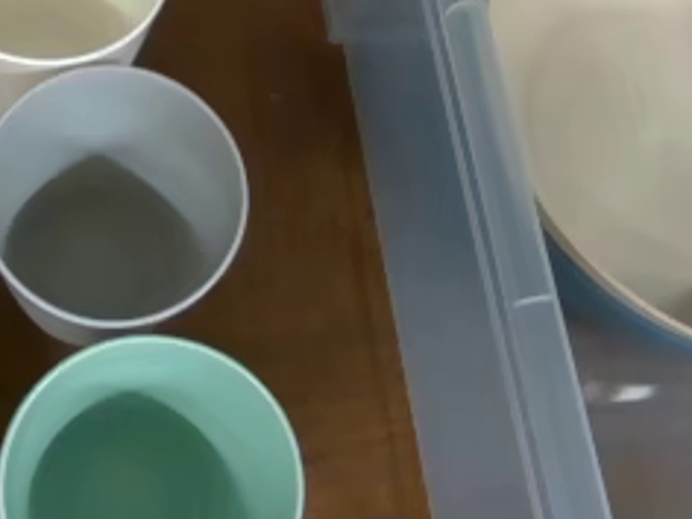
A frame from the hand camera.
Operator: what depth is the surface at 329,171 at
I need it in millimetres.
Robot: Its depth is about 378 millimetres.
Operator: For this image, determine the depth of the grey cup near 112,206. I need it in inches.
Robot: It's about 13.4 inches away.
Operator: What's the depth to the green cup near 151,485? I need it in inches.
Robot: 12.5 inches from the camera.
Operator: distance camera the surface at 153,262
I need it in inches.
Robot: Depth: 13.3 inches.
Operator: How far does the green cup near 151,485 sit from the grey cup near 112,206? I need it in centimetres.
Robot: 9.8 centimetres
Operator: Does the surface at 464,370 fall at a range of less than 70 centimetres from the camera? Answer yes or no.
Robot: yes
